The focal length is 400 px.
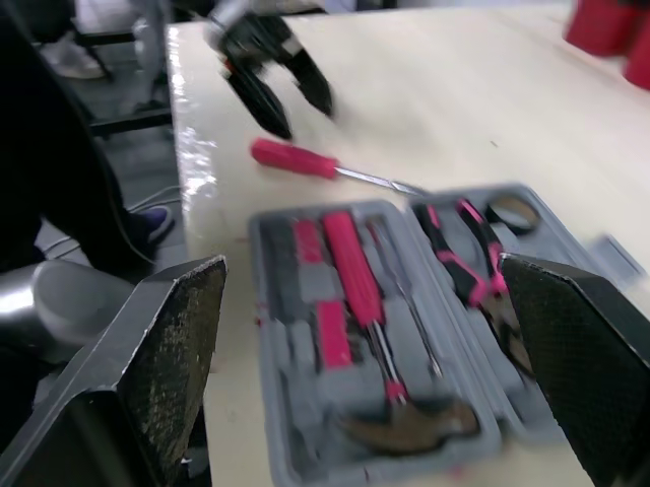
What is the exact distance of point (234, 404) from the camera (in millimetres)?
226

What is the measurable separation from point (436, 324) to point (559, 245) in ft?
0.418

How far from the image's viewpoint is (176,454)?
0.223ft

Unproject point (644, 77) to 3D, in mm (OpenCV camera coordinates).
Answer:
(396, -212, 484)

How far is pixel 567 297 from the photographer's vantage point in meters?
0.073

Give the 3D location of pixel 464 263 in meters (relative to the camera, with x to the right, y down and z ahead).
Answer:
(0.099, 0.011, 0.282)

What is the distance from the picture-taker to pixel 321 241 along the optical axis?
0.295 m

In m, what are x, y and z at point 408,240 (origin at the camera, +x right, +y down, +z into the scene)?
(0.061, -0.005, 0.294)

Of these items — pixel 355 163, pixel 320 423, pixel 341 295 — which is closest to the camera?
pixel 320 423

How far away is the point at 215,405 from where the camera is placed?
0.226m

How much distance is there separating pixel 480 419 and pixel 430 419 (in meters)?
0.028

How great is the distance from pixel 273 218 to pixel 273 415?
0.150 meters

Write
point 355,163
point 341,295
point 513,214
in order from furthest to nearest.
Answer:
point 355,163 > point 513,214 > point 341,295

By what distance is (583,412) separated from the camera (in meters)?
0.070

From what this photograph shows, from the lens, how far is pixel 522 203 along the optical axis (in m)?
0.323

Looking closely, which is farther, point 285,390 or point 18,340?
point 18,340

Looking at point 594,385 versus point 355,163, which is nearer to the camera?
point 594,385

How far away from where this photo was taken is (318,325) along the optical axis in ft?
0.810

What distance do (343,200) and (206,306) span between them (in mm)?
270

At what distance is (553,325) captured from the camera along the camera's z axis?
7.9 centimetres

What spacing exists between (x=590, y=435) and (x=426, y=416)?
152mm

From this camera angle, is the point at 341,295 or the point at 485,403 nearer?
the point at 485,403

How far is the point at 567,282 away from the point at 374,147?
34.8cm
